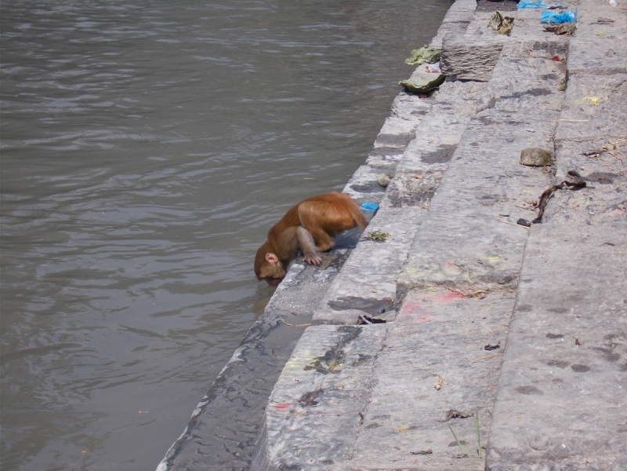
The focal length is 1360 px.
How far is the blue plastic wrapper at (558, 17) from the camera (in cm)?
1322.7
